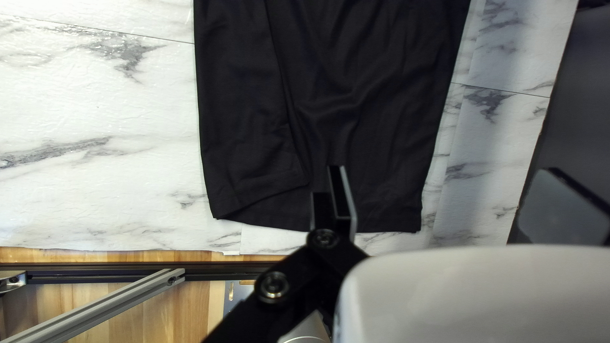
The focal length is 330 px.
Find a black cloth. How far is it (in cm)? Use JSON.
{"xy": [325, 71], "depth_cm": 44.0}
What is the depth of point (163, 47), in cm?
39.5
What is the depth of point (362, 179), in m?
0.490
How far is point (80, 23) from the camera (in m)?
0.371
